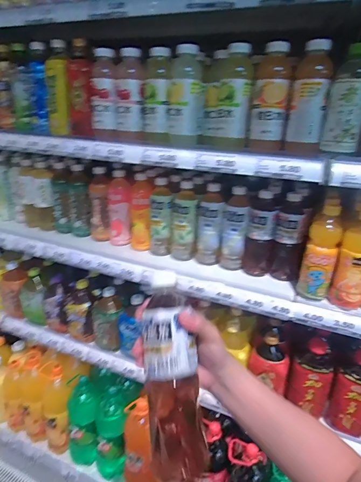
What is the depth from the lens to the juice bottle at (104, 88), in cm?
73.4
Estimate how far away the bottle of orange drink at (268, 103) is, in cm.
61.3
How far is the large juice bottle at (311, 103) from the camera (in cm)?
58.3
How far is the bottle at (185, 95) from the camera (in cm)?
67.4
